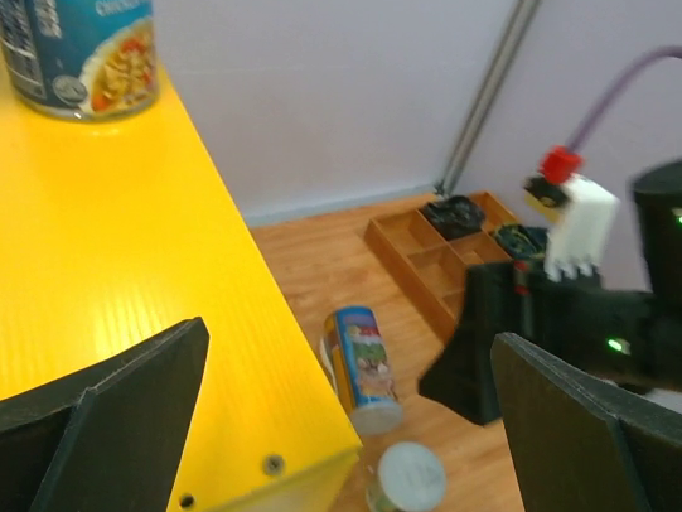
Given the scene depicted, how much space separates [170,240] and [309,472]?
0.13 metres

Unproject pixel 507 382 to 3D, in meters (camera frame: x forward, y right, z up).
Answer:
(0.134, 0.046, -0.035)

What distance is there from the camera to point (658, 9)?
610mm

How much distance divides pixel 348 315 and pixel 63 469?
532mm

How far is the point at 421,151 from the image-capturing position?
2.952 feet

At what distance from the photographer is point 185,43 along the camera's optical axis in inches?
22.49

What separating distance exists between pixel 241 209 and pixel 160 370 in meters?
0.70

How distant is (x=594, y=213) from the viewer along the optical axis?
0.999 ft

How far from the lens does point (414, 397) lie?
616mm

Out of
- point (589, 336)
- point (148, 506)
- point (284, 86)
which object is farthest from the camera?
point (284, 86)

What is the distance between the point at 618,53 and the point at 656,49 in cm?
4.9

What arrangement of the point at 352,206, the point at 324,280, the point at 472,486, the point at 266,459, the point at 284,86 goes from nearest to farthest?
the point at 266,459 → the point at 472,486 → the point at 284,86 → the point at 324,280 → the point at 352,206

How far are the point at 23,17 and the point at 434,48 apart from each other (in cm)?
60.4

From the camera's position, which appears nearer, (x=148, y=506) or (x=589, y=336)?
(x=148, y=506)

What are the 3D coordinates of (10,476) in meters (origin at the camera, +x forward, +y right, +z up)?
(0.066, -0.045, -0.030)

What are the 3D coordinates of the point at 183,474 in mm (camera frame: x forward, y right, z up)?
(172, -56, -78)

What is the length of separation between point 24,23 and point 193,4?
32.7 centimetres

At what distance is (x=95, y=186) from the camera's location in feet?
0.87

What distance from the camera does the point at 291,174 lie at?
792mm

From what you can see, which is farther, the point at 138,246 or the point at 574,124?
the point at 574,124

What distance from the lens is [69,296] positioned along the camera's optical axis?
0.21 metres

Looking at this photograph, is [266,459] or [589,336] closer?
[266,459]

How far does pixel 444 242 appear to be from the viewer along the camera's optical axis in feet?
2.50
